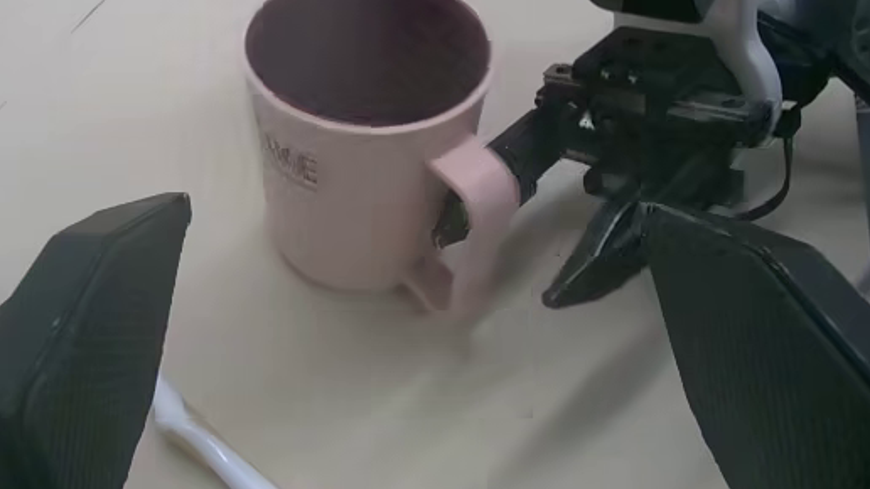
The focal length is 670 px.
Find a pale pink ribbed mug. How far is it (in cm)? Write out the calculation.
Location: (368, 64)
Edge pixels: (264, 163), (472, 135)
Size in the image = sqrt((472 - 264)**2 + (163 - 135)**2) = 210 px
Actual size ~ 7.3 cm
Depth = focal length * actual size / size in the image = 670 * 7.3 / 210 = 23.3 cm
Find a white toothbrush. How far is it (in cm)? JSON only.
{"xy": [186, 429], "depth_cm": 23.6}
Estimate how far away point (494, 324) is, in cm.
25.8
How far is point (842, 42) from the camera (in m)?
0.260
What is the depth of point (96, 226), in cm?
8.0
